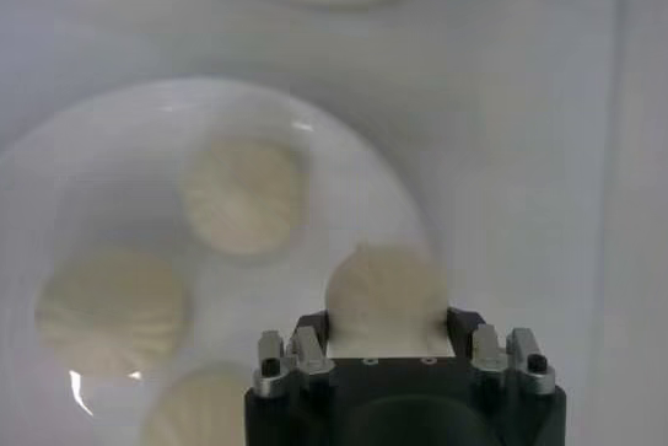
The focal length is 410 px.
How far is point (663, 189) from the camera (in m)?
0.429
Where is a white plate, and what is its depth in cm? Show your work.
Position in the image: (77, 191)
Endpoints: (59, 114), (220, 359)
Apparent span = √((220 − 59)² + (359 − 114)²) = 293 px
Physical span ≈ 18.6 cm
Distance = focal length × physical span / apparent span = 410 × 18.6 / 293 = 26.0 cm
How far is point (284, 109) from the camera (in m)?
0.282
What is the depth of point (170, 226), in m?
0.278
